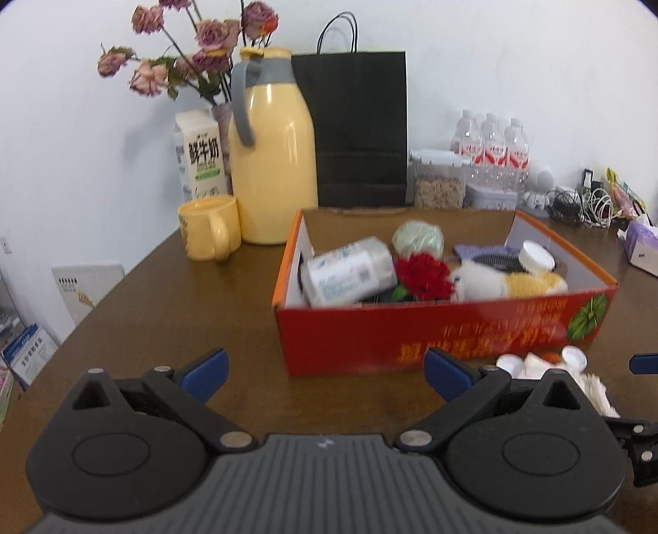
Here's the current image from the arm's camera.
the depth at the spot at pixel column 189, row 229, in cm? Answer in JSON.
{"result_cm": 41.2}
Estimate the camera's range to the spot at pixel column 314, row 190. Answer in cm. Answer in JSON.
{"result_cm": 48.3}
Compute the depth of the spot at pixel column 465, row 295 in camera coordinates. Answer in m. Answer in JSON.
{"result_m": 0.270}
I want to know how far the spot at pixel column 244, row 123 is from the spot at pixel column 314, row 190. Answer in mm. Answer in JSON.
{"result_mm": 164}
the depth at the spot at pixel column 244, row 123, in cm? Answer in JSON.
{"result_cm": 36.1}
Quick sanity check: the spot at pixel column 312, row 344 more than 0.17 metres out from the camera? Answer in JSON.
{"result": true}
